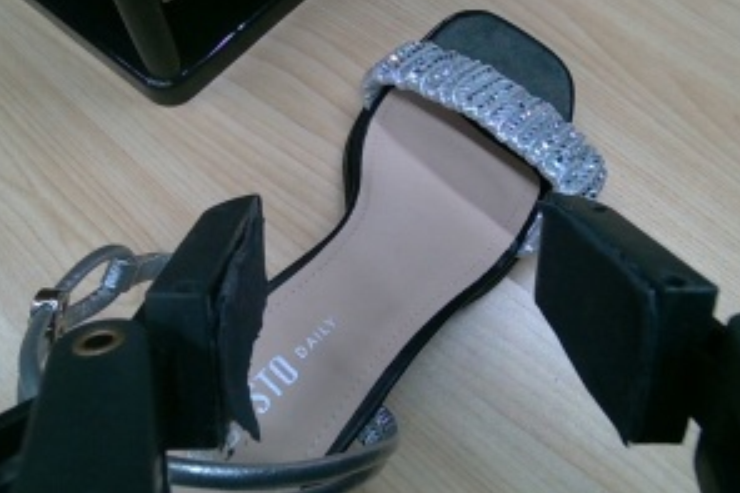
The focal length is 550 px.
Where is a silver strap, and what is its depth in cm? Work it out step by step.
Position in the image: (421, 68)
Edge pixels: (376, 63), (603, 163)
Apparent size = √((603 − 376)² + (163 − 63)²) = 248 px
True size ≈ 9.3 cm
Depth = focal length × true size ÷ apparent size = 550 × 9.3 ÷ 248 = 20.6 cm
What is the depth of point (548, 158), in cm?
18.6
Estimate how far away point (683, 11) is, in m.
0.279
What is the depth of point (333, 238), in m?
0.186
